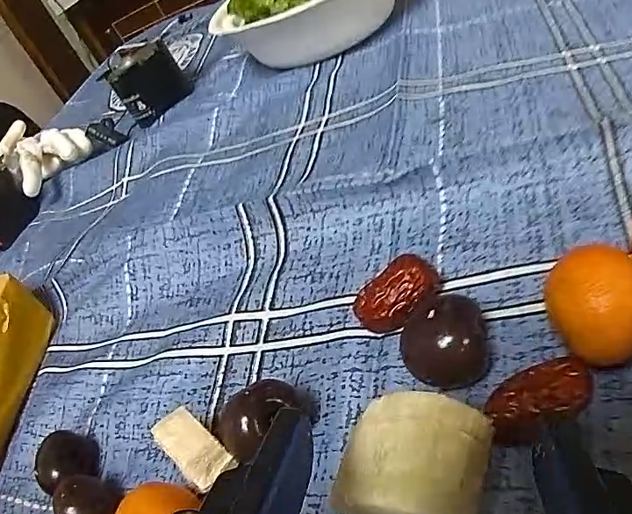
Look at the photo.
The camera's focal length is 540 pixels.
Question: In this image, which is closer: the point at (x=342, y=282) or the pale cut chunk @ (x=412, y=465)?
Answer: Closer: the pale cut chunk @ (x=412, y=465)

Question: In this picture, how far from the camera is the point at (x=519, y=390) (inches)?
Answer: The point at (x=519, y=390) sits about 5.0 inches away.

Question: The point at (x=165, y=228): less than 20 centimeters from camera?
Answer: No

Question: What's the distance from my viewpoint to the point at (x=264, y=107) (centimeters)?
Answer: I'd say 34.1 centimeters.

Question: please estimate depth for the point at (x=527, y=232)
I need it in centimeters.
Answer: Around 18.0 centimeters.

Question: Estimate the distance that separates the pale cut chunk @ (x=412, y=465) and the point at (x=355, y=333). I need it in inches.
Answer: Straight line: 3.0 inches.

